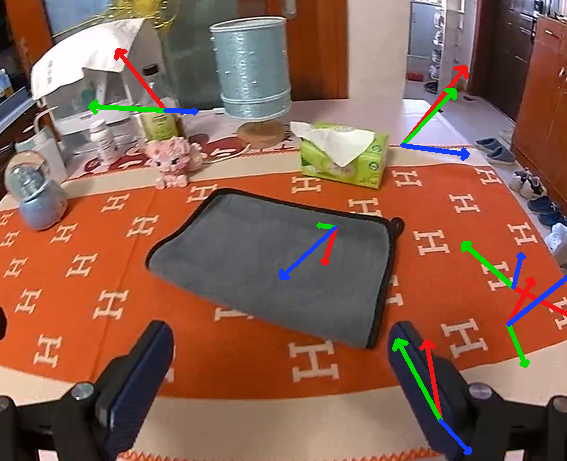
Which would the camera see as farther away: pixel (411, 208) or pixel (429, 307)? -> Pixel (411, 208).
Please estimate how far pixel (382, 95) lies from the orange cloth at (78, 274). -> About 0.818 m.
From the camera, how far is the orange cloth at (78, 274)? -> About 0.420 m.
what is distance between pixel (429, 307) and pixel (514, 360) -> About 0.129 m.
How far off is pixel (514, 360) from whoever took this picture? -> About 0.277 m.
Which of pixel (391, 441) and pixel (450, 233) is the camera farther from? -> Pixel (450, 233).
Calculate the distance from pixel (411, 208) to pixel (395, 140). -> About 0.218 m.
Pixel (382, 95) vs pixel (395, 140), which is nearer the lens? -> Pixel (395, 140).
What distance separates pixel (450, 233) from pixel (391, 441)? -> About 0.299 m.
